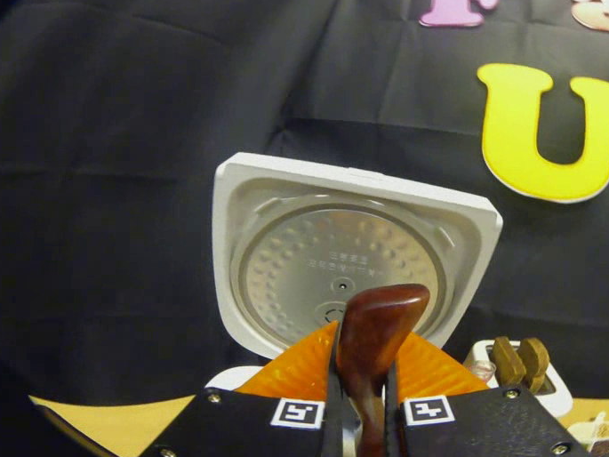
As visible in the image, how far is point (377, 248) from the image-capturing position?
20.0cm

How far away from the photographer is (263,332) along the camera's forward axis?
0.799 ft

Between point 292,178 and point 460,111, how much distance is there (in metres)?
0.480

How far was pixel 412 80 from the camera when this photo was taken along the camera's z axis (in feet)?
1.740

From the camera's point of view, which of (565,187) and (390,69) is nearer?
(565,187)

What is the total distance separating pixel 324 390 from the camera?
86 mm

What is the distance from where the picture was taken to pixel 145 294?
0.749 metres

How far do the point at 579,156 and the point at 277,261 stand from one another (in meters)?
0.535

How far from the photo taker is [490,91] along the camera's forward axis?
0.413m

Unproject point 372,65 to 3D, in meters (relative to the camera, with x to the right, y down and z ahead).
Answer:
(0.156, -0.466, 0.598)

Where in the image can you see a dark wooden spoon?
(375,339)

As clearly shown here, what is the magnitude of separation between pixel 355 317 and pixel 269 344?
18.7 centimetres

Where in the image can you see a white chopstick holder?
[544, 397]

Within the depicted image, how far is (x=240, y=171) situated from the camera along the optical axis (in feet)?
0.618

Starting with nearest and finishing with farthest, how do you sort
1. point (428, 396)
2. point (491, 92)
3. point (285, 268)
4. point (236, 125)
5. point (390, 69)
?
1. point (428, 396)
2. point (285, 268)
3. point (491, 92)
4. point (390, 69)
5. point (236, 125)

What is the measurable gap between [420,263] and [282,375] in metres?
0.141

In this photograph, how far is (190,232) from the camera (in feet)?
2.457

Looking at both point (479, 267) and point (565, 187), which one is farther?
point (565, 187)

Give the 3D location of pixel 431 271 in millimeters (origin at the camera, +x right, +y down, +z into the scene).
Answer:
(92, 38, 195)
